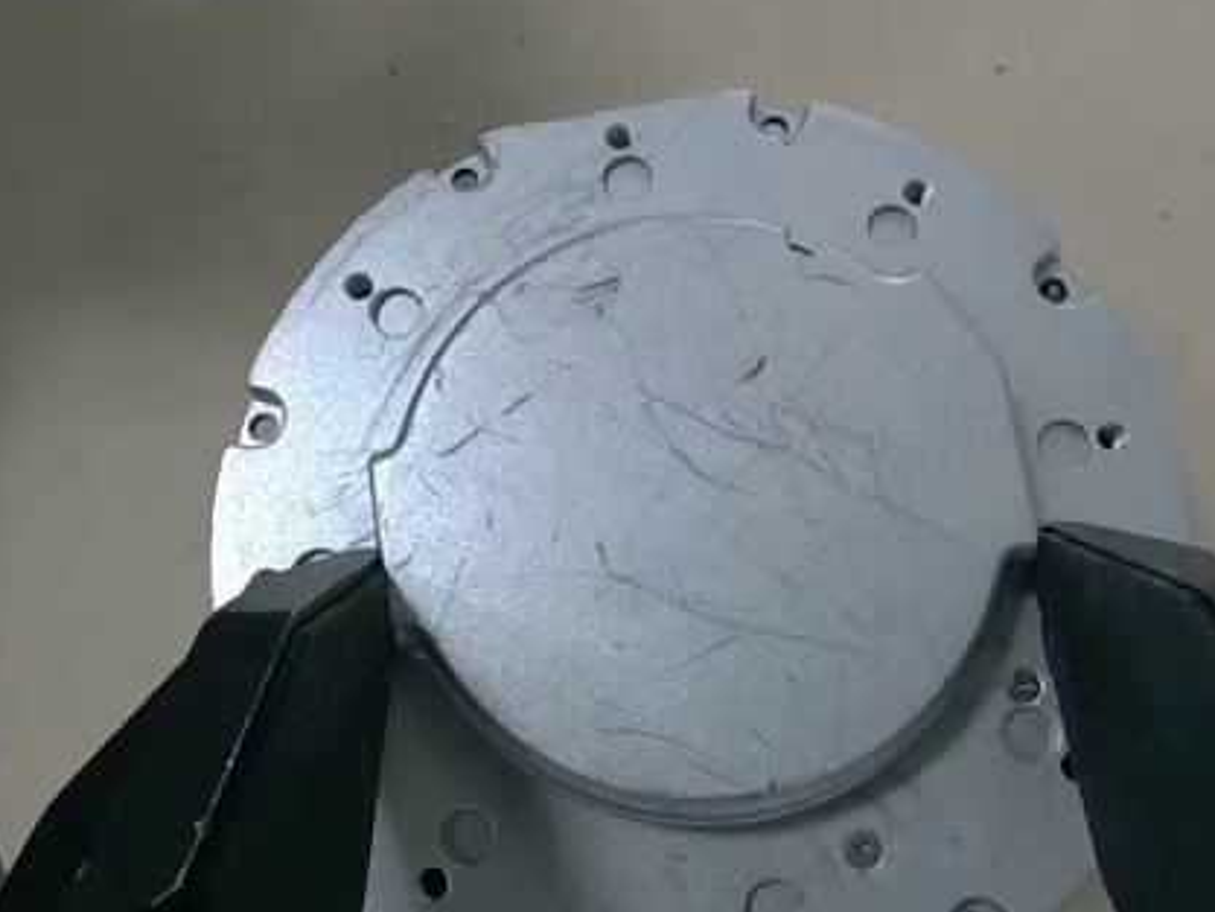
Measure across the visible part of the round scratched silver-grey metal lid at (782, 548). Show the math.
True span ≈ 7.1 cm
Endpoints: (401, 615), (1182, 479)
Apparent span = √((1182 − 401)² + (615 − 479)²) = 793 px
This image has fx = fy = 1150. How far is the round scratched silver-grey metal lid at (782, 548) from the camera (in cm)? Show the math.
Depth = focal length × true span ÷ apparent span = 1150 × 7.1 ÷ 793 = 10.3 cm
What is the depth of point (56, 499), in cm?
16.1
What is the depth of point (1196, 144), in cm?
16.0
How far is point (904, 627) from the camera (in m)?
0.10
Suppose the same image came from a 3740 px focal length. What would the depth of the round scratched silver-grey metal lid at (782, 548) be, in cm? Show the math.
Depth = focal length × true span ÷ apparent span = 3740 × 7.1 ÷ 793 = 33.5 cm
